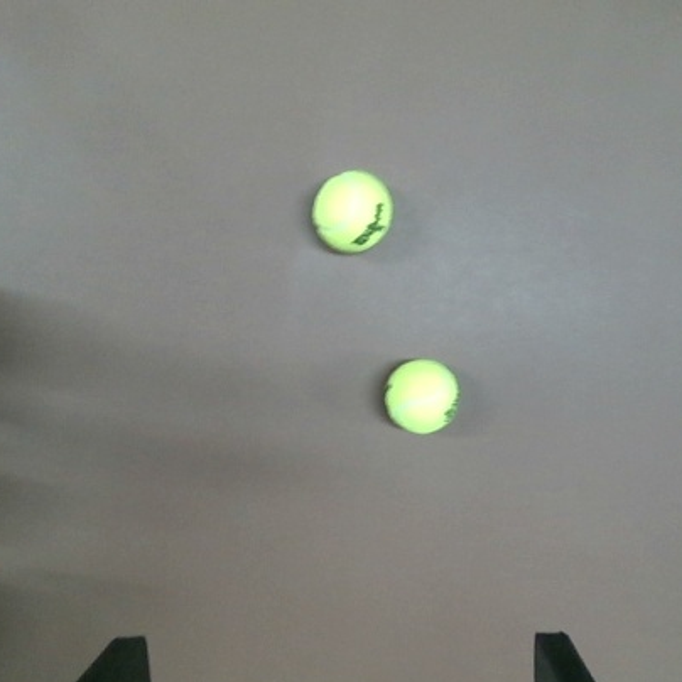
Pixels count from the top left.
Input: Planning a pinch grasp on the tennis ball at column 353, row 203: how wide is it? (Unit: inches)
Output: Something like 2.6 in.
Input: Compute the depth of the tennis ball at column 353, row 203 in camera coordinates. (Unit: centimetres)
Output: Approximately 55.0 cm.
